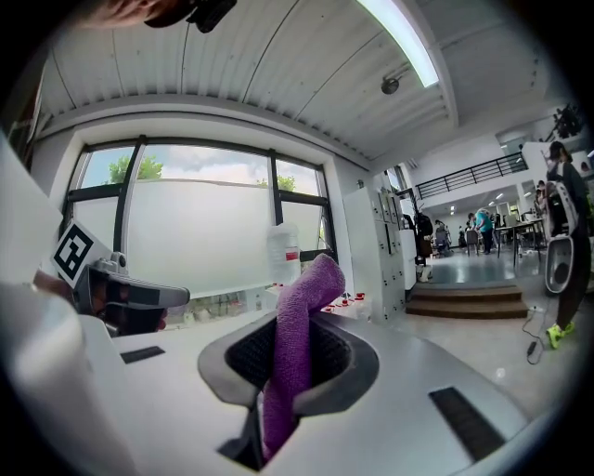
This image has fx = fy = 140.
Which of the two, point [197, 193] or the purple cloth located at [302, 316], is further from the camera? Point [197, 193].
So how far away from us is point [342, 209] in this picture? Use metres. Approx. 1.97 metres.
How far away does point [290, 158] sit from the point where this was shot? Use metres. Approx. 1.98 metres.
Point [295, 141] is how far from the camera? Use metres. Approx. 1.68 metres.
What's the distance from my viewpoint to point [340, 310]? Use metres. Approx. 1.39 metres.
